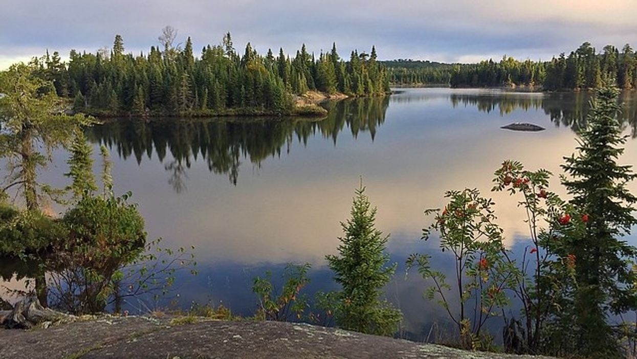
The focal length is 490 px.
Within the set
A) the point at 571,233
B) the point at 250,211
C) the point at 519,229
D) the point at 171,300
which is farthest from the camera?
the point at 250,211

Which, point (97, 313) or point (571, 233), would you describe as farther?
point (97, 313)

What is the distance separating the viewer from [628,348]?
1169 cm

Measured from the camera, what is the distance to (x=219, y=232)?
79.5ft

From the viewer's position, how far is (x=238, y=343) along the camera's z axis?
17.4ft

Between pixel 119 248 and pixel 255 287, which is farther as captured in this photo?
pixel 119 248

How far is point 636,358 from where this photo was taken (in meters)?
7.75

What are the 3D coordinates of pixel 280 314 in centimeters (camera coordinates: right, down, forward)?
(-106, 373, 1357)

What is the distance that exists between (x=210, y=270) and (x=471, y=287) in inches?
480

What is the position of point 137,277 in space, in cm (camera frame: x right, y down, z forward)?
(-661, 357, 1794)

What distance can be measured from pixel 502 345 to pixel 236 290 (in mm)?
9253

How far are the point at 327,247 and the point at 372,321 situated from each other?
8709 millimetres

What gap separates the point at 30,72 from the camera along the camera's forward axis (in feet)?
64.3

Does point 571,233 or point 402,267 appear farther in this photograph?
point 402,267

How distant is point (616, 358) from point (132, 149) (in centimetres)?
5267

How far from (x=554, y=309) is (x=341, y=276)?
5.54 meters

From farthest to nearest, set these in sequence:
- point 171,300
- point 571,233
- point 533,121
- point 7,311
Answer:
1. point 533,121
2. point 171,300
3. point 571,233
4. point 7,311

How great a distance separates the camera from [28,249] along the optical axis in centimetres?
2145

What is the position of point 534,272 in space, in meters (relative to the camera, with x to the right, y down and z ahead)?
(7.45, 3.21, 16.92)

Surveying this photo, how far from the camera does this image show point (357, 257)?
43.0ft

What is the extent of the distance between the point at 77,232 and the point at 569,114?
246ft

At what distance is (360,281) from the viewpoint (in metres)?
12.8

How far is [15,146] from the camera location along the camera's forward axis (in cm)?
1989
